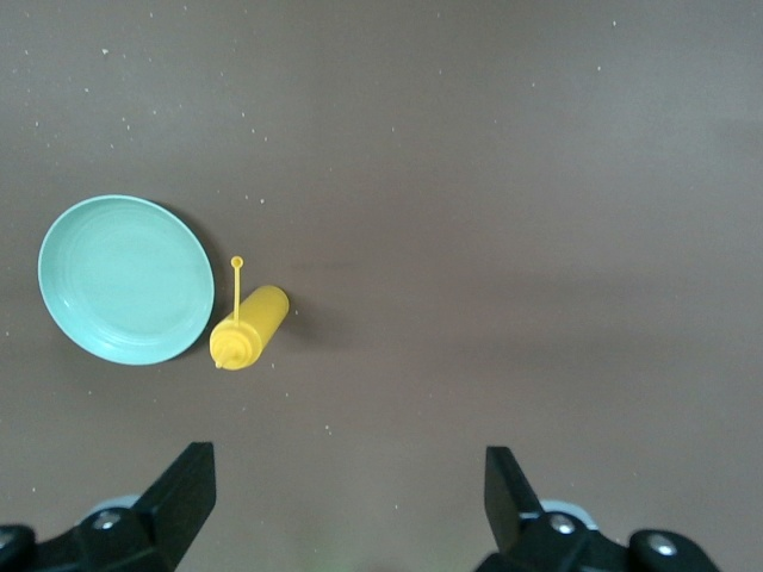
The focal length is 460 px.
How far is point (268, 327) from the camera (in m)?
0.46
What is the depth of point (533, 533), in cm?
10.2
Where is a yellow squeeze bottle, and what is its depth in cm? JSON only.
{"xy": [240, 339], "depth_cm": 41.0}
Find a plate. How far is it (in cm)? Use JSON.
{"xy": [123, 271], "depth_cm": 53.9}
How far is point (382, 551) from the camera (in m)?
0.64
